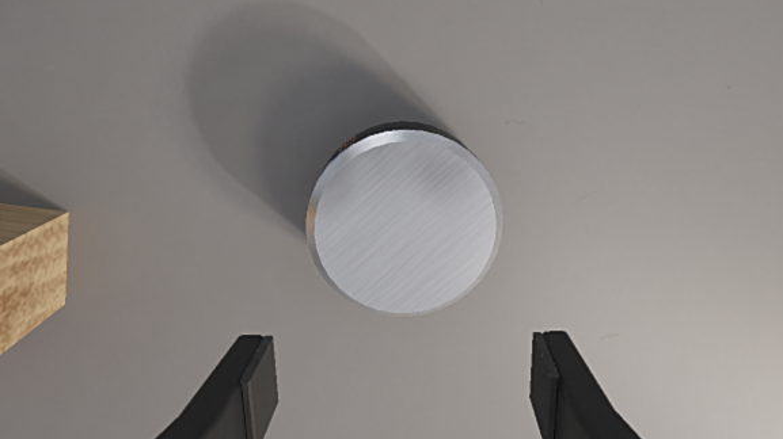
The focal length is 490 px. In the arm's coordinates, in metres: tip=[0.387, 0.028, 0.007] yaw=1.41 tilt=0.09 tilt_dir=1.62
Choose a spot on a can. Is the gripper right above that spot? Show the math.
Can: pixel (403, 220)
Spot straight below the gripper: (395, 240)
Gap right in the image ≈ 0.005 m
Gap up in the image ≈ 0.009 m
Image right, in the arm's axes = (cos(yaw), sin(yaw)) = (cos(1.41), sin(1.41)) = (0.160, 0.987)
Image up, in the arm's axes = (-sin(yaw), cos(yaw)) = (-0.987, 0.160)
Move = gap right × image right + gap up × image up = 0.005 × (0.160, 0.987) + 0.009 × (-0.987, 0.160) = (-0.008, 0.006) m
Target = tip + move = (0.387, 0.028) + (-0.008, 0.006) = (0.379, 0.034) m
Length of the move = √((-0.008)² + 0.006²) = 0.010 m
Lined up (within 0.02 m)? 0.010 < 0.02, so yes
